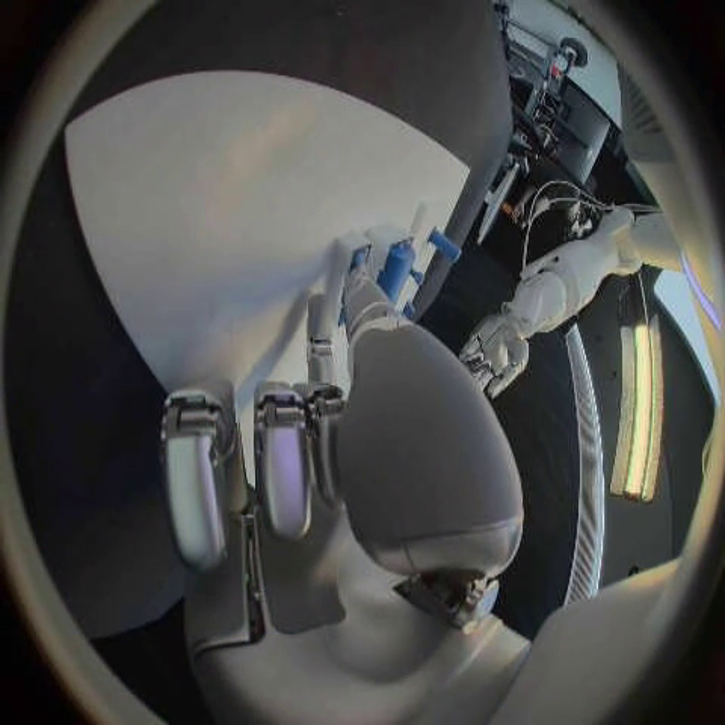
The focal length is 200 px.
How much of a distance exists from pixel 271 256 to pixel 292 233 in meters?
0.01

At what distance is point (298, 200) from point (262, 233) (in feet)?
0.07

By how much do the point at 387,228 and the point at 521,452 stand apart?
4.734 ft

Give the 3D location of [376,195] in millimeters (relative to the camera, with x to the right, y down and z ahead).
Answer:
(13, -92, 123)

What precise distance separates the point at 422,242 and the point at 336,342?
0.15m

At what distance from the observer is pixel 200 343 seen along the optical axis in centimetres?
7.8

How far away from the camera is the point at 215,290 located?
0.07 m

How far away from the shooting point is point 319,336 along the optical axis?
13.1cm

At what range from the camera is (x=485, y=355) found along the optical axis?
357 mm

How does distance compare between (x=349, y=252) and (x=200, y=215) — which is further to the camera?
(x=349, y=252)

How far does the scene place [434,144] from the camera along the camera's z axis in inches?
5.24

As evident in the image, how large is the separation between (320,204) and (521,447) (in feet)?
4.95

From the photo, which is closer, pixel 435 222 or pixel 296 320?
pixel 296 320

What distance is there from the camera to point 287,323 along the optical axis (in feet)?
0.42

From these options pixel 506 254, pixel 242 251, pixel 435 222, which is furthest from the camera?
pixel 506 254

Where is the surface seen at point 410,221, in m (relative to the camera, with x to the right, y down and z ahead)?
(0.052, -0.112, 0.181)

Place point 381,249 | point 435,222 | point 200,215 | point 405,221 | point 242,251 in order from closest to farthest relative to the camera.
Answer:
point 200,215, point 242,251, point 381,249, point 405,221, point 435,222

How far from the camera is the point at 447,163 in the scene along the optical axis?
17.2 centimetres

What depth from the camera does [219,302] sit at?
0.08m

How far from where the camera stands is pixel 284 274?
10.2 cm

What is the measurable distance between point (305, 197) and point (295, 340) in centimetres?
8.2

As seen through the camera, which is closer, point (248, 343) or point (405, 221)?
point (248, 343)

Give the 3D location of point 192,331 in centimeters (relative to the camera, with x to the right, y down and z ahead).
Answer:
(-7.3, -1.1, 7.2)
